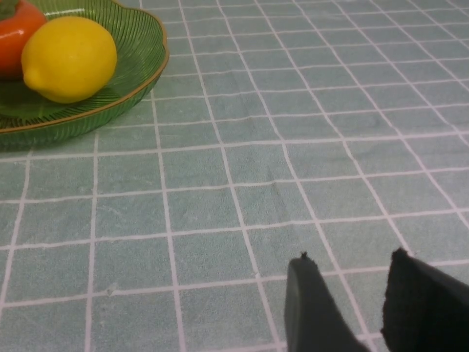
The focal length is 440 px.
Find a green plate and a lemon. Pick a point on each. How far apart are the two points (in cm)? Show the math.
Green plate: pixel (19, 106), depth: about 38.9 cm
Lemon: pixel (69, 50), depth: about 35.7 cm
Gap in the image plane: about 6.5 cm
Depth gap = 38.9 - 35.7 = 3.2 cm
Total distance = sqrt(gap in the image plane^2 + depth gap^2) = sqrt(6.5^2 + 3.2^2) = 7.2 cm
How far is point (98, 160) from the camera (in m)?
0.335
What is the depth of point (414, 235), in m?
0.279
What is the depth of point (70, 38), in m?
0.361
